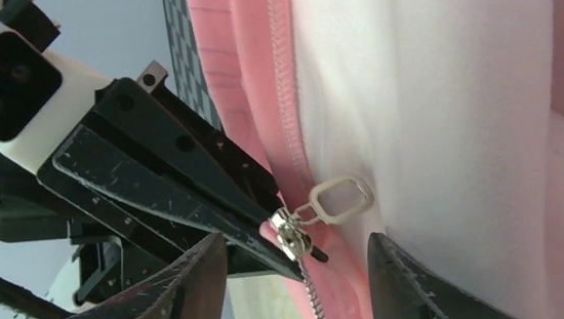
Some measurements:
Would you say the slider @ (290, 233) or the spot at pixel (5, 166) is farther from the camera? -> spot at pixel (5, 166)
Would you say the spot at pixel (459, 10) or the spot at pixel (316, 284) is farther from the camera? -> spot at pixel (316, 284)
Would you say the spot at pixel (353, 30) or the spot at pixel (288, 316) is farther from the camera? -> spot at pixel (288, 316)
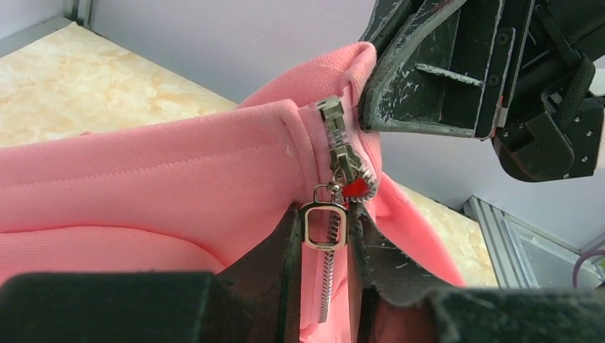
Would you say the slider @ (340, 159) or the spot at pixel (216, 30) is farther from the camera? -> spot at pixel (216, 30)
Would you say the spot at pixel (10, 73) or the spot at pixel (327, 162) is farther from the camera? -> spot at pixel (10, 73)
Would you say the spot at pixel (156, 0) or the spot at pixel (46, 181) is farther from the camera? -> spot at pixel (156, 0)
